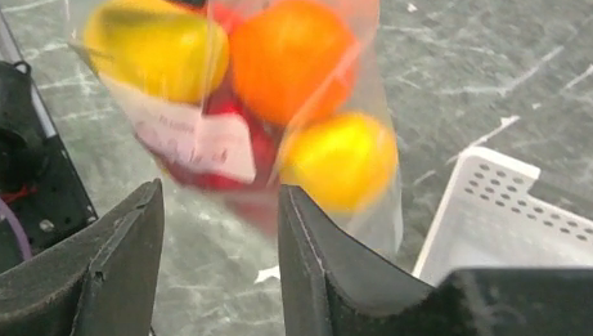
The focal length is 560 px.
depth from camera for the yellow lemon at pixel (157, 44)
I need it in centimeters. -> 29.7 cm.
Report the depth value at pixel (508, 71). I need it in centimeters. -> 63.7 cm.
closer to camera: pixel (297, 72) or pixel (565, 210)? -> Pixel (297, 72).
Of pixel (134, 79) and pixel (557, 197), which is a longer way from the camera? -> Pixel (557, 197).
